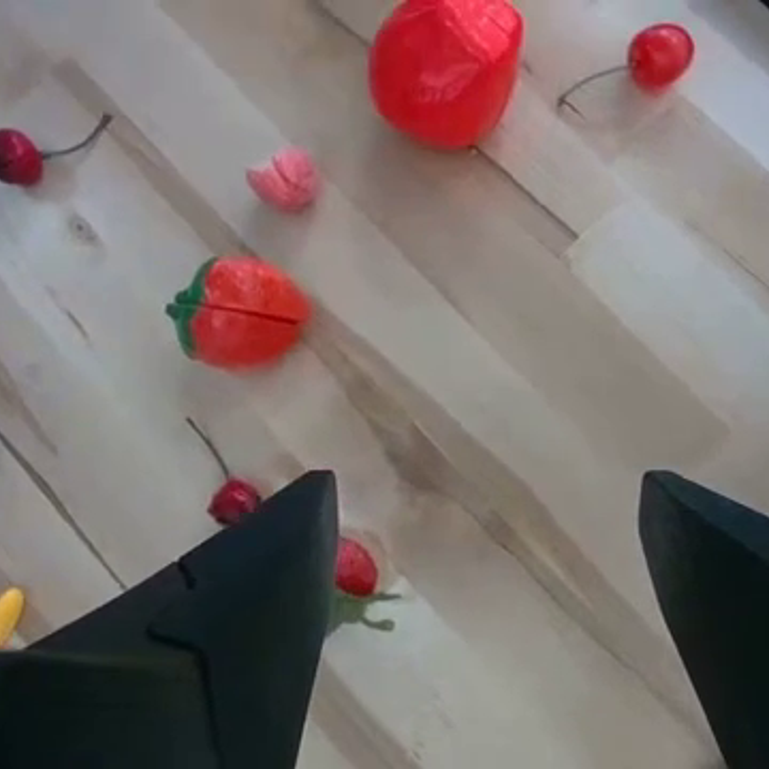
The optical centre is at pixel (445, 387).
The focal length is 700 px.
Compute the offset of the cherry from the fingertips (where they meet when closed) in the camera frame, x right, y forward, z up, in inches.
(-7.4, 7.0, 4.4)
